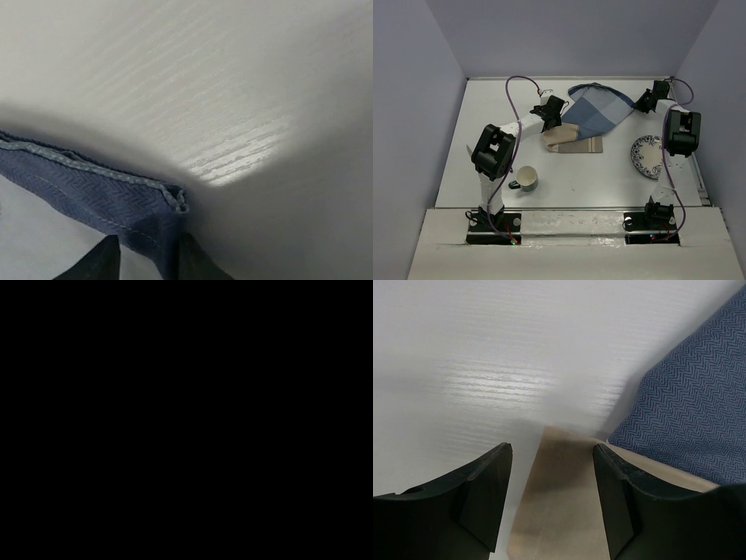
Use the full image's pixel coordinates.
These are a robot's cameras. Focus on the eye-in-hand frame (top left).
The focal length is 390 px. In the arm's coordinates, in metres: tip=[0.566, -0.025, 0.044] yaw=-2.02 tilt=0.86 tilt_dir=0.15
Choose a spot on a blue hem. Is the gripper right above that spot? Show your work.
Blue hem: pixel (141, 198)
Where the gripper would land: (149, 240)
Error right in the image ≈ 0.001 m
Error up in the image ≈ 0.018 m
Image right, in the arm's axes = (cos(yaw), sin(yaw)) = (cos(-2.02), sin(-2.02)) = (-0.434, -0.901)
Image up, in the arm's axes = (-sin(yaw), cos(yaw)) = (0.901, -0.434)
Move = error right * image right + error up * image up = 0.001 * (-0.434, -0.901) + 0.018 * (0.901, -0.434) = (0.016, -0.009) m
New position = tip + move = (0.566, -0.025) + (0.016, -0.009) = (0.582, -0.034) m
Distance to move = sqrt(0.016^2 + (-0.009)^2) = 0.018 m
Lined up (within 0.02 m)? 0.018 < 0.02, so yes
